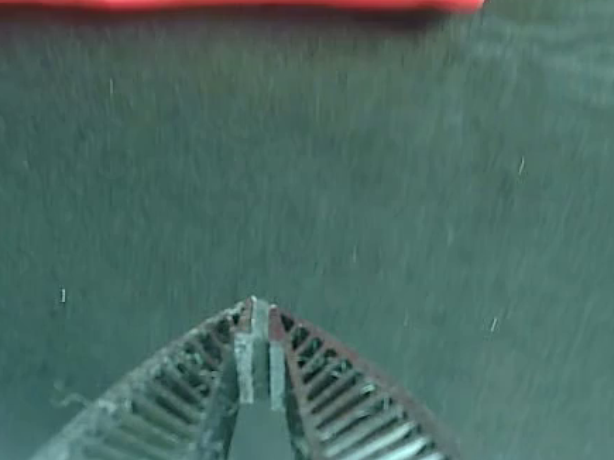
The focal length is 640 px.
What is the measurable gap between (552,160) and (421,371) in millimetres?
100

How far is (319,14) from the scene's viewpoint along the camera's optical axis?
235mm

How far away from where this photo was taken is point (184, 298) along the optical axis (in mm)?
253

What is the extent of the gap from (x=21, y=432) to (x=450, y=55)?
22.5cm

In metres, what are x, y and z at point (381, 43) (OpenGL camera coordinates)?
(0.028, 0.070, -0.239)

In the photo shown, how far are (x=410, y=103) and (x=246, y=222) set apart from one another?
7.7cm

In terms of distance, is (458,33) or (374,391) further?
(458,33)

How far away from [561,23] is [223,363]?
19.9cm

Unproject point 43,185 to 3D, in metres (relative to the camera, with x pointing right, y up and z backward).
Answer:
(-0.099, 0.017, -0.238)

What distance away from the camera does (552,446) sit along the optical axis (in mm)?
284

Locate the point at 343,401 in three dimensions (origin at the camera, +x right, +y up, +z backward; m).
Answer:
(0.006, -0.027, -0.100)

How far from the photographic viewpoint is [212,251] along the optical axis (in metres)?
0.25

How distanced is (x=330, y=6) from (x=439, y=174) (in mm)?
76

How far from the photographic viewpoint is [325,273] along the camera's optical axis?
0.842 feet

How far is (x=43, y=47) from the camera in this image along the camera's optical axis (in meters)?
0.23

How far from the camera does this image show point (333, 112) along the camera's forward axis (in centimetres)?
24.3

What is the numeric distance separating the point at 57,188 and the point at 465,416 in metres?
0.19

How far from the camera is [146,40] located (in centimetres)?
23.1

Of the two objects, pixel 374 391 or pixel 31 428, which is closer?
pixel 374 391

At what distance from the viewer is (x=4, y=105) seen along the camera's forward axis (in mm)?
231
